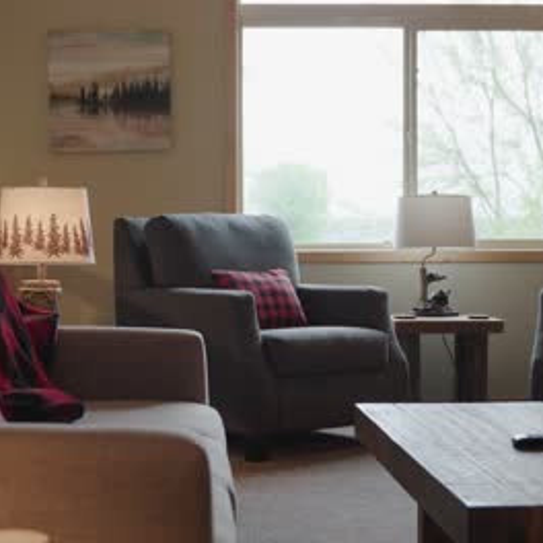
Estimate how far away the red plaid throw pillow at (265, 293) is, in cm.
480.5
